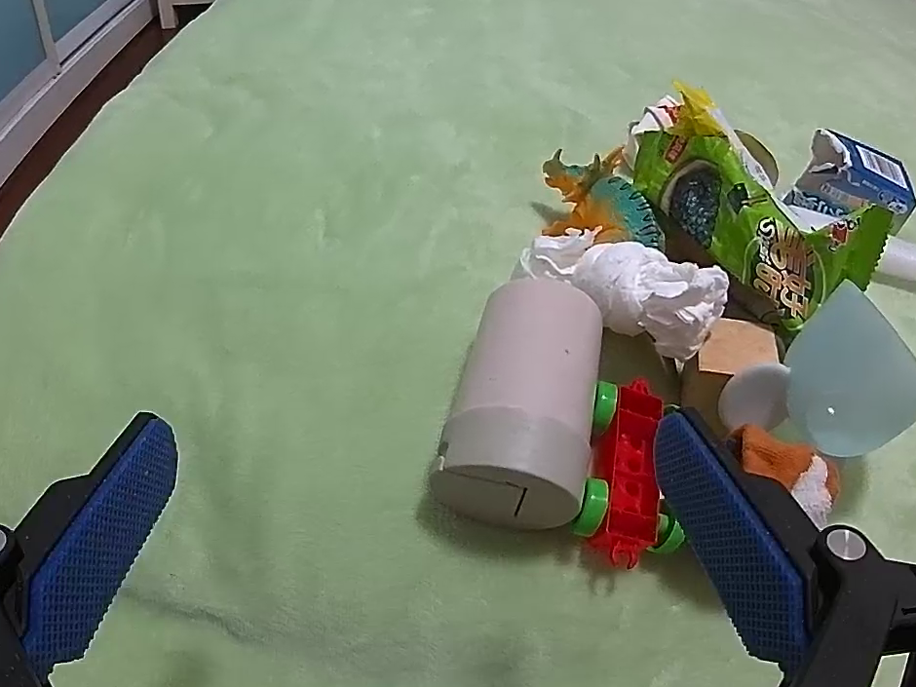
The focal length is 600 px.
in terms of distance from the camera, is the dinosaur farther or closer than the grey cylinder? Farther
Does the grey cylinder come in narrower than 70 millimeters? Yes
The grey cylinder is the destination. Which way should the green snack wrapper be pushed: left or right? Left
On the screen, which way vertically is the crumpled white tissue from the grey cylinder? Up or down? Up
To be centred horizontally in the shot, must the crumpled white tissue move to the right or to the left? Left
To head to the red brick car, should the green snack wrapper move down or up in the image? Down
